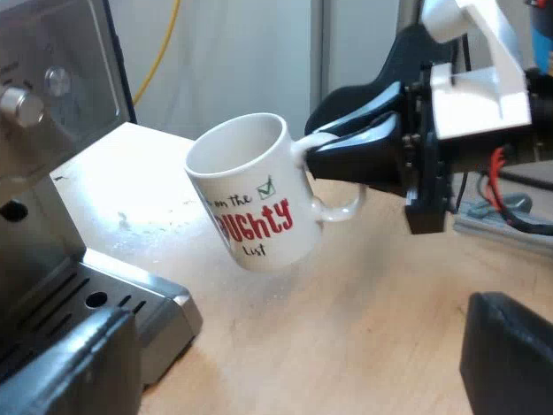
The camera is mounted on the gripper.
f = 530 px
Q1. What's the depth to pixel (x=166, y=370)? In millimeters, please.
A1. Approximately 474 millimeters.

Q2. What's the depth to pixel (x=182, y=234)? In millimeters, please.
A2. Approximately 619 millimeters.

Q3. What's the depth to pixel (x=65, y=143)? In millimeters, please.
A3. Approximately 323 millimeters.

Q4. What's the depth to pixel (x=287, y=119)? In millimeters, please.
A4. Approximately 1440 millimeters.

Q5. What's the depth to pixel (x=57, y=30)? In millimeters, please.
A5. Approximately 297 millimeters.

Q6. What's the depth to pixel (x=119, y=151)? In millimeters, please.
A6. Approximately 759 millimeters.

